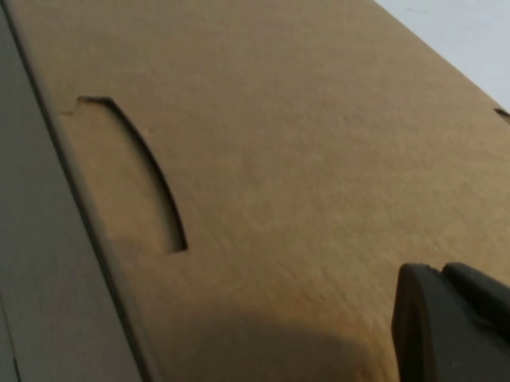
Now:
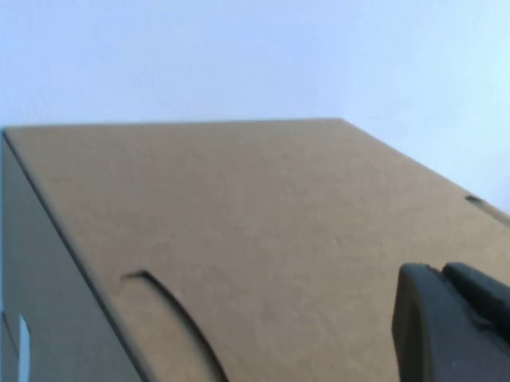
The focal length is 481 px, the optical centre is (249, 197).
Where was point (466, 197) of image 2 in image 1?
[495, 109]
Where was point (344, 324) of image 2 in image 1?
[334, 203]
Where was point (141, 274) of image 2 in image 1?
[103, 102]
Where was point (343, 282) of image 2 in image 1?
[342, 161]
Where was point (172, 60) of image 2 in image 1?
out of view
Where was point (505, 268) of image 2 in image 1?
out of view
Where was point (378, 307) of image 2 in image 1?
[377, 194]
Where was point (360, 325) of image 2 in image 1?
[352, 208]
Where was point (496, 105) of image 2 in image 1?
out of view
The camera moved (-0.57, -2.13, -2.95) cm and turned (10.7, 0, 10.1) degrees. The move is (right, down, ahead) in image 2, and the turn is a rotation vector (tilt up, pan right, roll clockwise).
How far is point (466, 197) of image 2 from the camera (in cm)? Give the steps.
Same point in image 1: (495, 109)
Lens distortion: small
With the camera's turn undone = (495, 109) rotated by (-10.7, 0, -10.1) degrees = (478, 159)
Disparity in y = 159 - 197 = -38 px
Pixels from centre = 159 - 197 = -38 px
Depth = (focal length * move down - pixels from centre * move ahead) / disparity = (481 * (-2.13) - (-38) * (-2.95)) / (-38) = (-1024.53 - 112.1) / (-38) = -1136.63 / (-38) = 29.9 cm
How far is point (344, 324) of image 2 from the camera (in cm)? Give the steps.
Same point in image 1: (334, 203)
Lens distortion: small
With the camera's turn undone = (334, 203) rotated by (-10.7, 0, -10.1) degrees = (343, 278)
Disparity in y = 278 - 324 = -46 px
Pixels from centre = 278 - 197 = 81 px
Depth = (focal length * move down - pixels from centre * move ahead) / disparity = (481 * (-2.13) - 81 * (-2.95)) / (-46) = (-1024.53 - (-238.95)) / (-46) = -785.58 / (-46) = 17.1 cm
